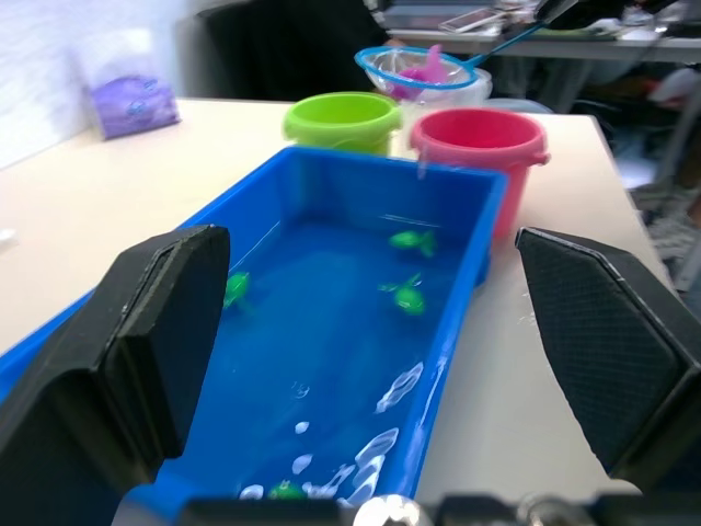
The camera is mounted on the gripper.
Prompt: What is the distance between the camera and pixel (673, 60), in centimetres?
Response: about 100.3 centimetres

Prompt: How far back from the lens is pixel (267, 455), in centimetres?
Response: about 23.1 centimetres

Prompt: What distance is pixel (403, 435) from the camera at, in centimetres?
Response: about 17.2 centimetres

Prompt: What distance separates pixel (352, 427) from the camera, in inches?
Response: about 9.4 inches

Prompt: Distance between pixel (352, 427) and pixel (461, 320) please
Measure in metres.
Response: about 0.086 metres

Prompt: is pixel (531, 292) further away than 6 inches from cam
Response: no

